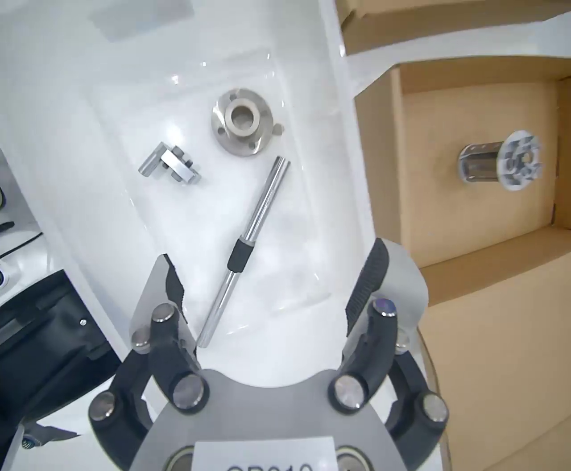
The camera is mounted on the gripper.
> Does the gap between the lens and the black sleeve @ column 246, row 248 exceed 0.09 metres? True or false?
True.
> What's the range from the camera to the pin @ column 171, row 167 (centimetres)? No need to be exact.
Roughly 20 centimetres.
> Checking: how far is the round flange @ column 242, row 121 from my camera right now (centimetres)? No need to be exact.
Roughly 20 centimetres.
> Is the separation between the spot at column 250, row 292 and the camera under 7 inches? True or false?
False.
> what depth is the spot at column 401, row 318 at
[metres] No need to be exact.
Roughly 0.08 metres.
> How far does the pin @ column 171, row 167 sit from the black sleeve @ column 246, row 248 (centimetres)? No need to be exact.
Roughly 10 centimetres.
